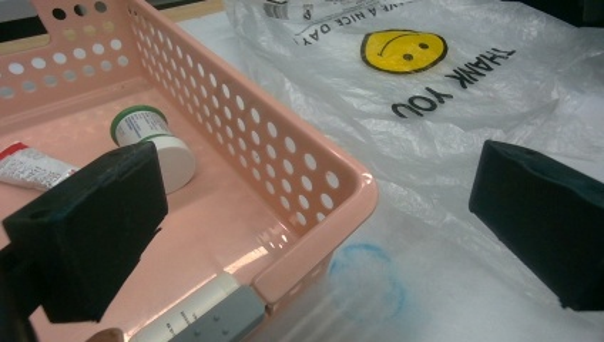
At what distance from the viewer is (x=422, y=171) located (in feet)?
0.804

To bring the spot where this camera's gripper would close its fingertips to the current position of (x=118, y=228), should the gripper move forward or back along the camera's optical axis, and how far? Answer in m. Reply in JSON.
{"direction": "back", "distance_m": 0.042}

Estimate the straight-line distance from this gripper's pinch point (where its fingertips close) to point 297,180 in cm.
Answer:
6.1

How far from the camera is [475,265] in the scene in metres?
0.194

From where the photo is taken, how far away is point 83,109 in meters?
0.268

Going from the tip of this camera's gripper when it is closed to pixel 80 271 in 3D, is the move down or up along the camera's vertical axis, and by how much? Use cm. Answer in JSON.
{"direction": "down", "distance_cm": 2.3}

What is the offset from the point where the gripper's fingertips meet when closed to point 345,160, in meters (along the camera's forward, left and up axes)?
(0.027, -0.014, 0.000)

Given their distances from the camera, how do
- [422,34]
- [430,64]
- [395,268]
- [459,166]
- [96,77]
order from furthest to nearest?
[422,34]
[430,64]
[96,77]
[459,166]
[395,268]

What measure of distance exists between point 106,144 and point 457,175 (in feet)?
0.916

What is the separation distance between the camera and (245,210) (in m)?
0.209

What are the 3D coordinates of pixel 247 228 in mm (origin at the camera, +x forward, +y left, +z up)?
(200, 36, -37)

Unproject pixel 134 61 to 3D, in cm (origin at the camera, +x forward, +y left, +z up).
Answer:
(29.1, 15.9, 10.4)

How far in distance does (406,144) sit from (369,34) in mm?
195

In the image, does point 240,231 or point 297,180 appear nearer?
point 297,180

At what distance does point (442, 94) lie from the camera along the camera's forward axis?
1.035ft

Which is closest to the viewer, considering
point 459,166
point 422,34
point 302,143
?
point 302,143

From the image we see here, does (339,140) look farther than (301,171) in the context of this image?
Yes

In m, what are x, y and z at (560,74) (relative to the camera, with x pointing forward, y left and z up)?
(0.355, -0.299, 0.112)

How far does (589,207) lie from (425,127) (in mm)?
236

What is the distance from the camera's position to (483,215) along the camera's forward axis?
0.079 meters

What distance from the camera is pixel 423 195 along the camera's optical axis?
0.230 m

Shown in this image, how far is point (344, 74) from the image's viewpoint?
1.073 feet

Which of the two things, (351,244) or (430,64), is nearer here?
(351,244)

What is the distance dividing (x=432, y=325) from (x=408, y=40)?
0.337 m

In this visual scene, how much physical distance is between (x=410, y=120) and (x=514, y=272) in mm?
149

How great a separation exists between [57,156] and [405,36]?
1.282 ft

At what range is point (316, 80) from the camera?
31.5 cm
